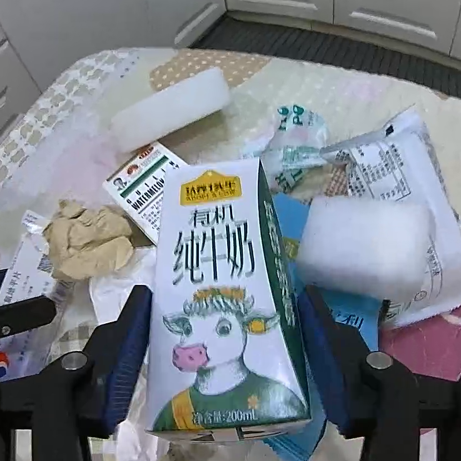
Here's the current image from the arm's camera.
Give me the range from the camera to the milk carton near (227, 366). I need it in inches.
3.5 in.

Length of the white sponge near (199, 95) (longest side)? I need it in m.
0.086 m.

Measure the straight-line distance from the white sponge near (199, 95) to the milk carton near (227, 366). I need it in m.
0.184 m.

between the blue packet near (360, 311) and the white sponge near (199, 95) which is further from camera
The white sponge.

